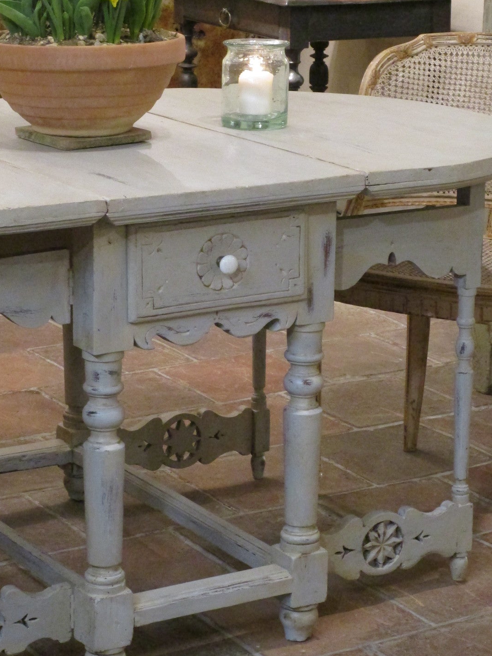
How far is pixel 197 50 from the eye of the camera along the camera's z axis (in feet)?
30.4

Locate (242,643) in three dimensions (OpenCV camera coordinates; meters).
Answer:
(-0.01, 0.53, 4.15)

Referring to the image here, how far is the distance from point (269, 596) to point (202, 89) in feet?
4.89

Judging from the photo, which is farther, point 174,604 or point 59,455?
point 59,455

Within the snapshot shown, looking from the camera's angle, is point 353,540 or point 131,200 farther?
point 353,540

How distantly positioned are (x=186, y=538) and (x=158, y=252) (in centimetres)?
134

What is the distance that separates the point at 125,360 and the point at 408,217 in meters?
2.84

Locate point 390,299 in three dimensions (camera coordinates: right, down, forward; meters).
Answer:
(0.29, -0.06, 4.97)

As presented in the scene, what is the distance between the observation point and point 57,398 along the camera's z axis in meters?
6.23

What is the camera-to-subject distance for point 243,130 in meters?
4.29

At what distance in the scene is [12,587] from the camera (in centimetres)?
378

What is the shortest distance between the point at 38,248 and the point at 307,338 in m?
0.45

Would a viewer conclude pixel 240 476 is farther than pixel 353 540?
Yes

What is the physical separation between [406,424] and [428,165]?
1858 mm

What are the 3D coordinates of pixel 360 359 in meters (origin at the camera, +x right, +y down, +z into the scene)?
(0.32, 0.09, 6.86)

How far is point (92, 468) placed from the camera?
147 inches

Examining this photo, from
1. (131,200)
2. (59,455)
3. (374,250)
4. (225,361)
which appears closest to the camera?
(131,200)

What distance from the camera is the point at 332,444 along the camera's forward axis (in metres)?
5.79

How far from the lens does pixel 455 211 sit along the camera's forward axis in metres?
4.23

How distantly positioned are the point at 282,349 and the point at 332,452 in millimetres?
1275

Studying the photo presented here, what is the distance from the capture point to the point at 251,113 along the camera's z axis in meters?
4.28

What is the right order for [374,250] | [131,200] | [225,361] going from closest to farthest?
[131,200] → [374,250] → [225,361]

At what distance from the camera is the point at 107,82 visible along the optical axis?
12.4 ft
